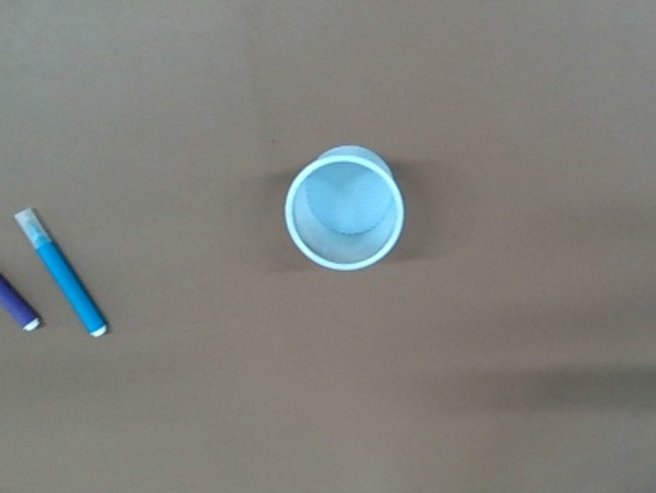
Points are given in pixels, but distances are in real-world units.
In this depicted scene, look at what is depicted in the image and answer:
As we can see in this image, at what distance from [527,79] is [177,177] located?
0.32 metres

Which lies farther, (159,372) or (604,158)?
(159,372)

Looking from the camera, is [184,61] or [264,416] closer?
[184,61]

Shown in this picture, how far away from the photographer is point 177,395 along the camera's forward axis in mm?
654

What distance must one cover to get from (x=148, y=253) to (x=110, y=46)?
0.18m

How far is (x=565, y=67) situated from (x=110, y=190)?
41.9 cm

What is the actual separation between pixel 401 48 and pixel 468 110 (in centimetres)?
7.8

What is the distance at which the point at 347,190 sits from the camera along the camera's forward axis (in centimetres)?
58.0

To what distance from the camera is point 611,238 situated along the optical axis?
57.1 centimetres

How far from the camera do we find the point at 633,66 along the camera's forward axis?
20.95 inches

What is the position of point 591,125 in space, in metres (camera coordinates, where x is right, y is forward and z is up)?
(0.234, 0.548, 0.107)

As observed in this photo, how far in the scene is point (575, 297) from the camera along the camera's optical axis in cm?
58.9

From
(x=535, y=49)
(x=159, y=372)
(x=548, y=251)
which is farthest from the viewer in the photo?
(x=159, y=372)

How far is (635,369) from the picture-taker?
0.60 metres

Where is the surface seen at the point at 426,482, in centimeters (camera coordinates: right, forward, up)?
(10.6, 65.7, -25.3)

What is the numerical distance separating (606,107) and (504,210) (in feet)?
0.41

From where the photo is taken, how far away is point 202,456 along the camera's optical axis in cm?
67.0

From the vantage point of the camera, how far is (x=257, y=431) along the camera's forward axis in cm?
65.7

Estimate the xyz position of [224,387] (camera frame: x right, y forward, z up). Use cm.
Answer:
(-10.3, 64.7, -14.3)

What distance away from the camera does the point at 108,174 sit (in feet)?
1.97

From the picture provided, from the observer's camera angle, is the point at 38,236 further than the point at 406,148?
Yes

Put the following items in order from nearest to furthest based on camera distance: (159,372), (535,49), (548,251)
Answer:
(535,49)
(548,251)
(159,372)

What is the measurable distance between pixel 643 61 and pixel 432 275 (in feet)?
0.86
